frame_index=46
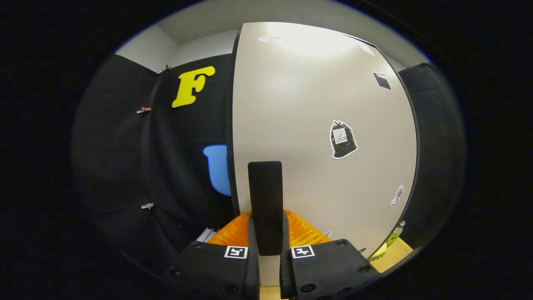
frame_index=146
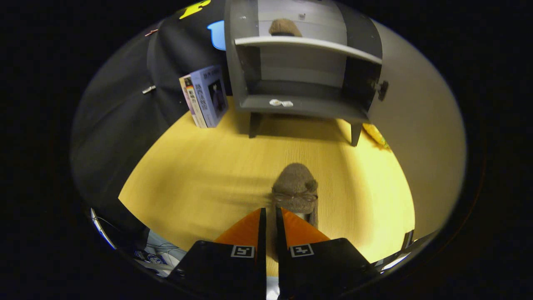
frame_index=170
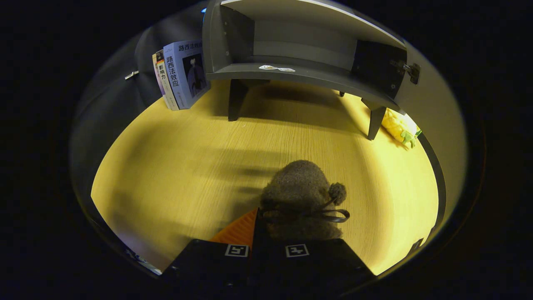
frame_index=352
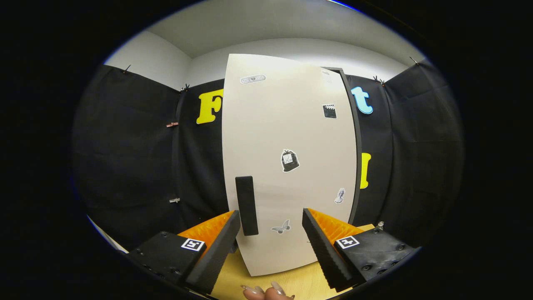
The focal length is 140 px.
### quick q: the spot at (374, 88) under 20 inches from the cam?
nope

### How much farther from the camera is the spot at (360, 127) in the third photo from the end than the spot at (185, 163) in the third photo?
4.8 inches

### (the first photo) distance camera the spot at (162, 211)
approximately 22.2 inches

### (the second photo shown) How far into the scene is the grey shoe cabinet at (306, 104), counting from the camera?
approximately 12.2 inches

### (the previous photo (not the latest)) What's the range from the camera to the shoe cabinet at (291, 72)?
approximately 6.2 inches

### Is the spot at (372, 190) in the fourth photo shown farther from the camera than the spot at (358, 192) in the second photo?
yep

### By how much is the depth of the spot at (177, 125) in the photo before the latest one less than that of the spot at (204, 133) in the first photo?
15.3 inches

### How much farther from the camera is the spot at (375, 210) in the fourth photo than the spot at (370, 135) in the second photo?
14.1 inches

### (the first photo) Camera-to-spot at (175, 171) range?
approximately 25.8 inches

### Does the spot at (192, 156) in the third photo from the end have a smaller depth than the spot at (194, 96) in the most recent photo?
yep

